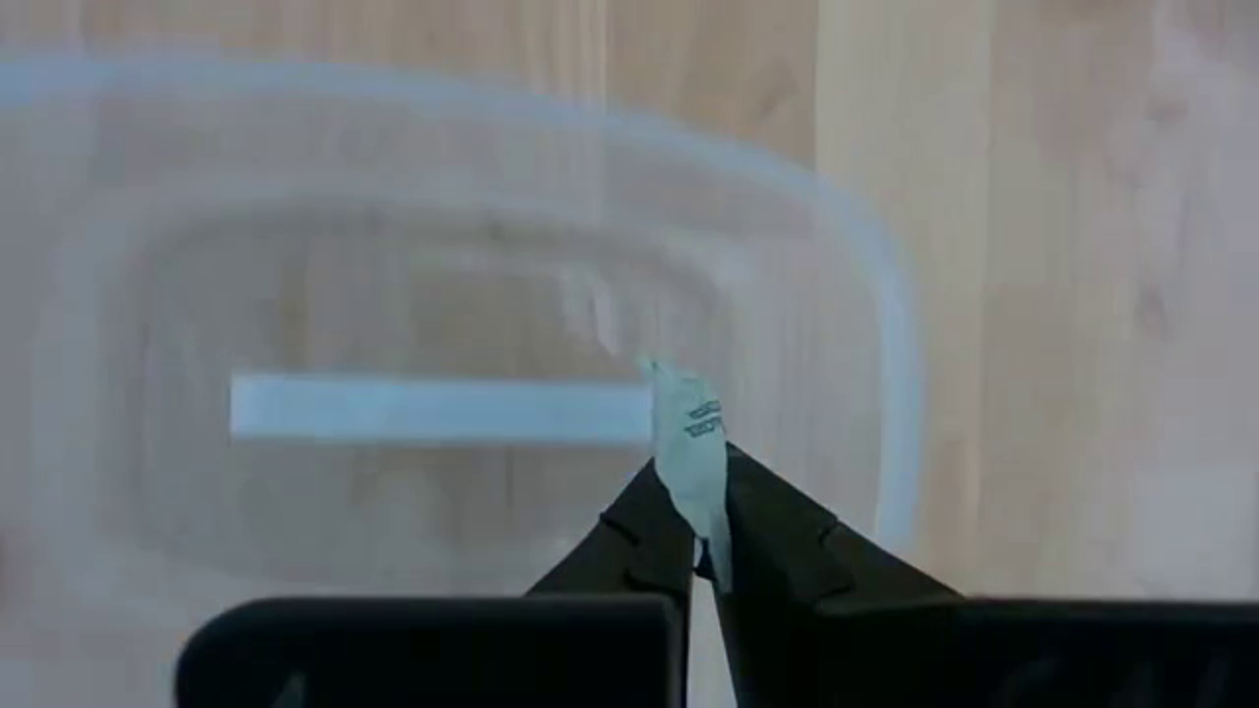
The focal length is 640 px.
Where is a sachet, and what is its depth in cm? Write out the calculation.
Location: (687, 437)
Opposite edges: (659, 479), (726, 473)
Apparent size = sqrt((726 - 659)^2 + (479 - 473)^2) = 67 px
Physical size: about 1.0 cm
Depth = focal length * physical size / apparent size = 640 * 1.0 / 67 = 9.6 cm
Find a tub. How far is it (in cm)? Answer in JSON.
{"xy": [866, 295], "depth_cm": 14.8}
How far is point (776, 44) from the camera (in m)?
0.139
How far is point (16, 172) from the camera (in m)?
0.109
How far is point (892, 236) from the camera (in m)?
0.148
